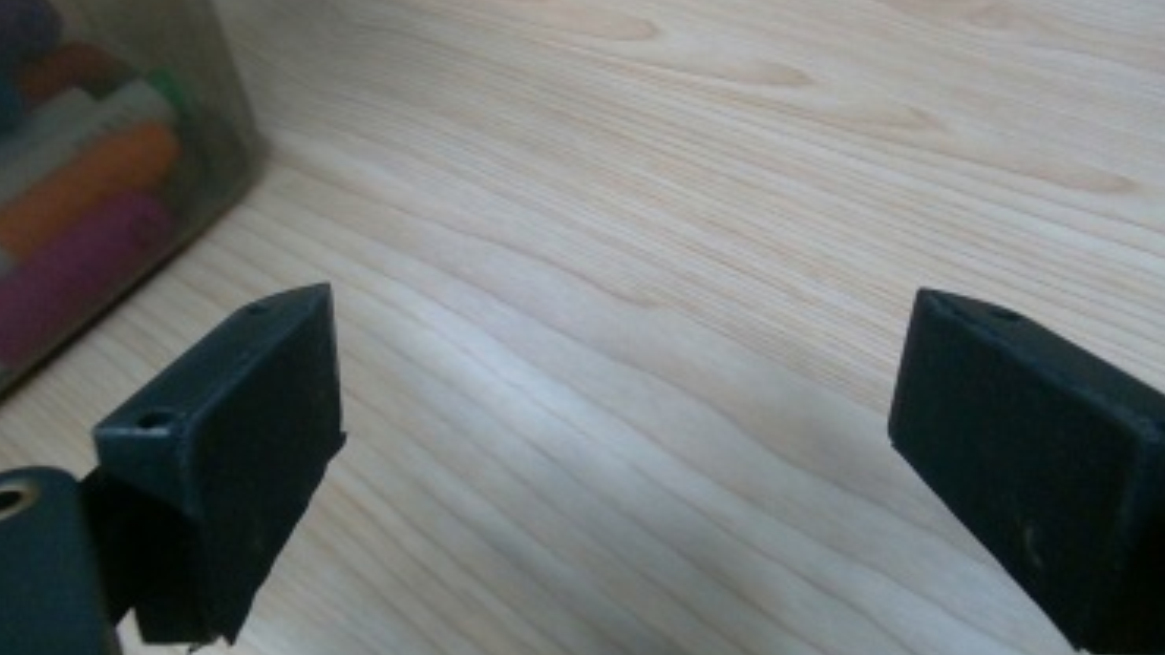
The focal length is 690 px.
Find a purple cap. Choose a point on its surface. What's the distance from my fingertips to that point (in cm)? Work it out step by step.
Where the fingertips would meet: at (600, 332), depth ≈ 11.2 cm
Purple cap: at (36, 303), depth ≈ 15.1 cm
Ahead = object depth − fingertip depth = 15.1 − 11.2 = 3.9 cm
Right of the fingertips ≈ -12.2 cm
Down from the fingertips ≈ -0.4 cm
Distance = √(ahead² + right² + down²) = √(3.9² + (-12.2)² + (-0.4)²) = 12.8 cm
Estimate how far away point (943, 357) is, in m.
0.084
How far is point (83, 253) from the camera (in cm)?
15.6
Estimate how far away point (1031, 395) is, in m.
0.072
